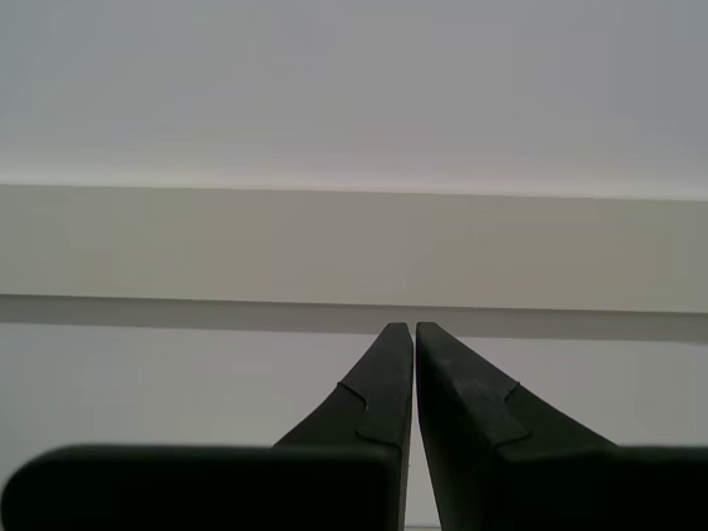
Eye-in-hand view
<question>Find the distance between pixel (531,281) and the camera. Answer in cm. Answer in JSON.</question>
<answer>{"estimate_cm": 49.3}</answer>
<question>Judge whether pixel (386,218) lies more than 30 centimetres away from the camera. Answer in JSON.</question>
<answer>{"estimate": true}</answer>
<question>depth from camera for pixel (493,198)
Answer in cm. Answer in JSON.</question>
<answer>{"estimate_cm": 47.7}</answer>
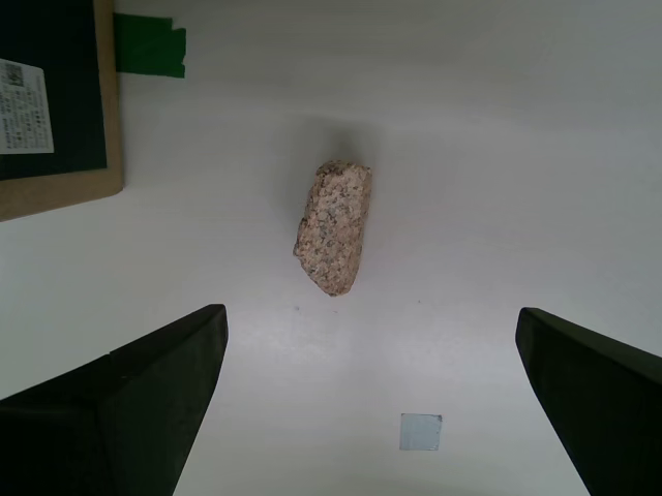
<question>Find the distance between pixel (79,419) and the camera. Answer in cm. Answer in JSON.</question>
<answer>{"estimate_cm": 5.4}</answer>
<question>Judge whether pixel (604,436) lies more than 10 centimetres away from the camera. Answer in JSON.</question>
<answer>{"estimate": false}</answer>
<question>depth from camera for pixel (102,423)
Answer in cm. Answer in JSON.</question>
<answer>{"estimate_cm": 5.9}</answer>
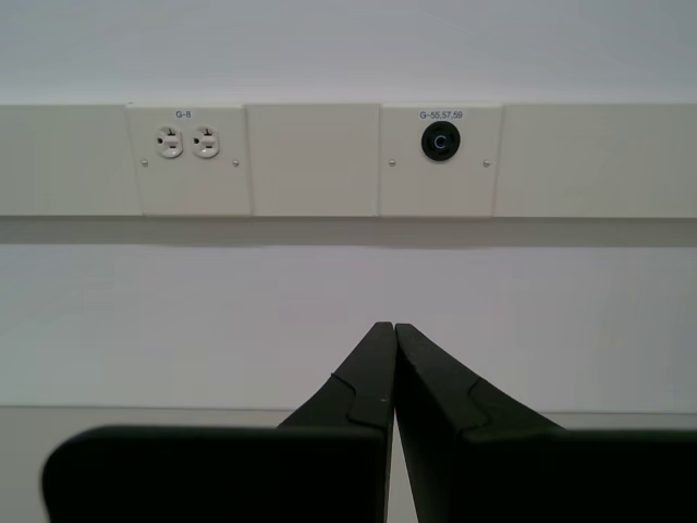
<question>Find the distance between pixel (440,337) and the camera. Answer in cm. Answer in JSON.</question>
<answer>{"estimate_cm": 56.1}</answer>
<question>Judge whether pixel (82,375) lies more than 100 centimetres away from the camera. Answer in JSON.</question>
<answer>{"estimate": false}</answer>
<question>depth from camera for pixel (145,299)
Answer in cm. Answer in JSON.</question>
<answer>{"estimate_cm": 54.5}</answer>
